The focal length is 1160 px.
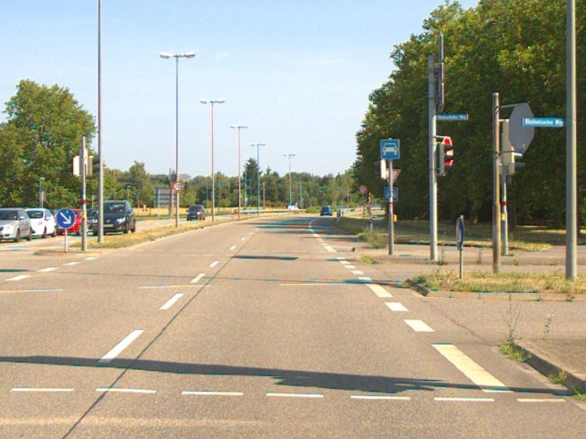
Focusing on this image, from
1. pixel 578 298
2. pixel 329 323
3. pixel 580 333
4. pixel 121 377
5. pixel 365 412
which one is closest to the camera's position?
pixel 365 412

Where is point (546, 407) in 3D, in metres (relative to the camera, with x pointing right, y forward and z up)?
(1.98, 9.10, -1.39)

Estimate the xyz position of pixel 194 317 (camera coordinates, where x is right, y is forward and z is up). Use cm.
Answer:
(-137, 1608, -130)

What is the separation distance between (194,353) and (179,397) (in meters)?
2.79

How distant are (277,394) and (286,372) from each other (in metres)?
1.30

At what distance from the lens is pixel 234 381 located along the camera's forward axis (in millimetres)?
10295

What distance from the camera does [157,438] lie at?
766 cm

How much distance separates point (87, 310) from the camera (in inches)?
674

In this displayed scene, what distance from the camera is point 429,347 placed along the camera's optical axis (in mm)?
12998

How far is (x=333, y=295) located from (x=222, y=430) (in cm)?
1237

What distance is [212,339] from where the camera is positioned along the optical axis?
1335 centimetres

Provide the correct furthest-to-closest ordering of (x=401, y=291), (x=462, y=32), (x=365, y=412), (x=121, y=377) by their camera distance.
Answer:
(x=462, y=32)
(x=401, y=291)
(x=121, y=377)
(x=365, y=412)

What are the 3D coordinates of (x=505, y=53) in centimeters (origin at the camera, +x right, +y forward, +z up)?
(1131, 6159, 843)

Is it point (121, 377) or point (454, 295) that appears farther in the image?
point (454, 295)

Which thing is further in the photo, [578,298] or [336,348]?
[578,298]

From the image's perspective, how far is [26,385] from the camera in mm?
9847

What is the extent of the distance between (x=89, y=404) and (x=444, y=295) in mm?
12152

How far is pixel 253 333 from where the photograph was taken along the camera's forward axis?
14.2m

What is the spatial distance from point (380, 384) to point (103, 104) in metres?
33.2

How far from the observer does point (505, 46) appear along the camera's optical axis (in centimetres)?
6702

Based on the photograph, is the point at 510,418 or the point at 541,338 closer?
the point at 510,418

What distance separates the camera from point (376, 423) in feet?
27.3

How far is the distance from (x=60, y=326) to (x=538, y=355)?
617 cm
